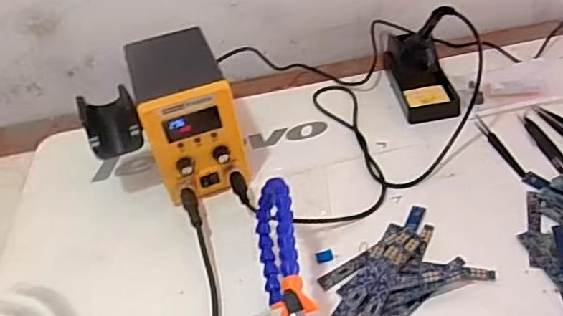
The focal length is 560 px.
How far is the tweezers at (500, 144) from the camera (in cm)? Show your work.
Edge pixels: (475, 118), (524, 177)
Physical size parallel to the image plane ≈ 9.1 cm
Apparent size = √((524 - 475)² + (177 - 118)²) = 77 px
Distance from the camera = focal length · physical size / apparent size = 560 · 9.1 / 77 = 66.2 cm
